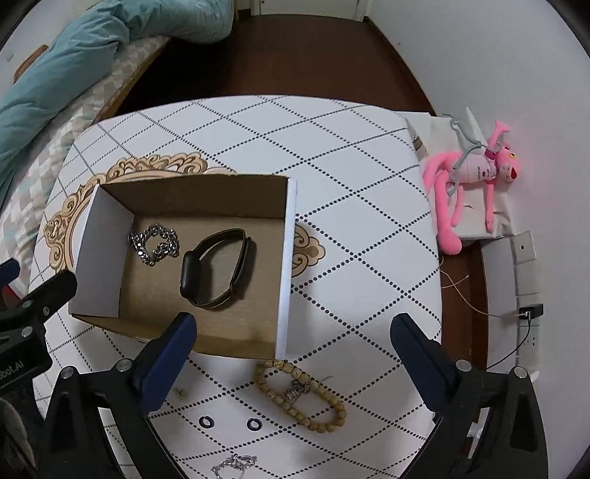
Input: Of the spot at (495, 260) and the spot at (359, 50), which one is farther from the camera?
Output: The spot at (359, 50).
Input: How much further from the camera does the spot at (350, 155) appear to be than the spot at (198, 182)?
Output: 9.0 cm.
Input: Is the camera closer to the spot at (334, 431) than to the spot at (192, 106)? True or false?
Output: True.
